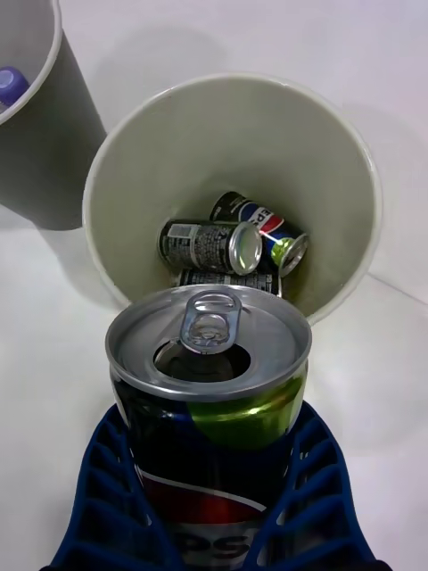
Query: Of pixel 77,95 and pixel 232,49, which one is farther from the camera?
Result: pixel 232,49
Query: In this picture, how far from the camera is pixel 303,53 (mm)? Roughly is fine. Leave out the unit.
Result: 542
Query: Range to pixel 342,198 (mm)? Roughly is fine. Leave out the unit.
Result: 282
